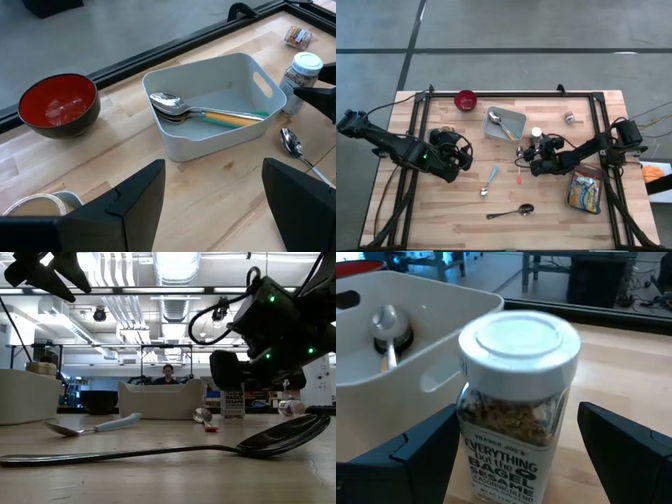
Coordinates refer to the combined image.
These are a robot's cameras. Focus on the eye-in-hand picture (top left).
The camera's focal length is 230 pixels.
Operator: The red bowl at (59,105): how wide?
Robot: Roughly 4.6 in.
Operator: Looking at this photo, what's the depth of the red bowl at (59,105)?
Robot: I'd estimate 14.7 in.
